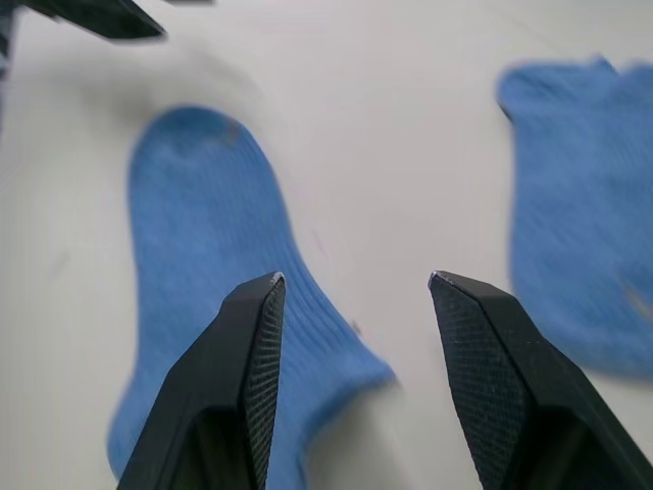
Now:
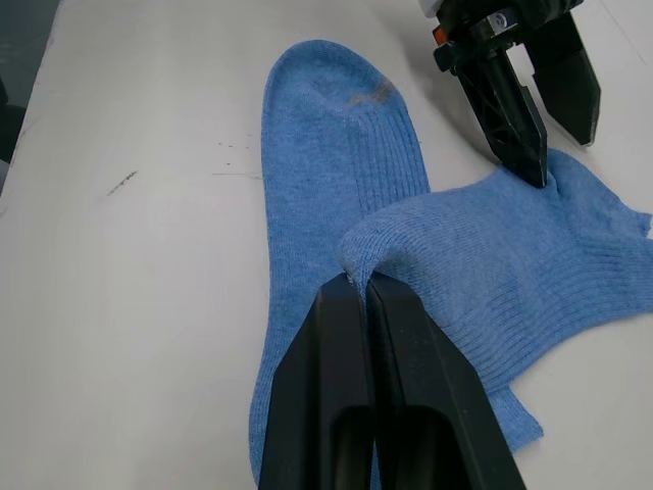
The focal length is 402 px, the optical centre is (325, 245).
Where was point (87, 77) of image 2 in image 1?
[30, 199]
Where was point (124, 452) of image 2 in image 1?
[93, 461]
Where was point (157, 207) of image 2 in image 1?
[95, 273]
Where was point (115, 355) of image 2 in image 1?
[77, 391]
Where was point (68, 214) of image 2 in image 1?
[29, 302]
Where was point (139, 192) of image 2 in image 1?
[80, 267]
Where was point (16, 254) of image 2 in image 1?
out of view
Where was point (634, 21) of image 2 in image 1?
out of view
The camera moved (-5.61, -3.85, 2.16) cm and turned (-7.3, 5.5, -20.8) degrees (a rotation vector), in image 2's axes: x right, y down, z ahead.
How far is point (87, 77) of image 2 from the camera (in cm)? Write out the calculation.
Same point in image 1: (30, 199)
Lens distortion: small
Without the rotation = (30, 199) rotated by (7.3, -5.5, 20.8) degrees = (3, 18)
Disparity in x = 3 - 87 = -84 px
Pixels from centre = 3 - 325 = -322 px
Depth = (focal length * move right - pixels from centre * move ahead) / disparity = (402 * (-5.61) - (-322) * 2.16) / (-84) = (-2255.22 - (-695.52)) / (-84) = -1559.7 / (-84) = 18.6 cm
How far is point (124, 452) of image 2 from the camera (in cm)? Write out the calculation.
Same point in image 1: (93, 461)
Lens distortion: small
Without the rotation = (93, 461) rotated by (7.3, -5.5, 20.8) degrees = (-4, 309)
Disparity in y = 309 - 452 = -143 px
Pixels from centre = 309 - 245 = 64 px
Depth = (focal length * move down - pixels from centre * move ahead) / disparity = (402 * (-3.85) - 64 * 2.16) / (-143) = (-1547.7 - 138.24) / (-143) = -1685.94 / (-143) = 11.8 cm
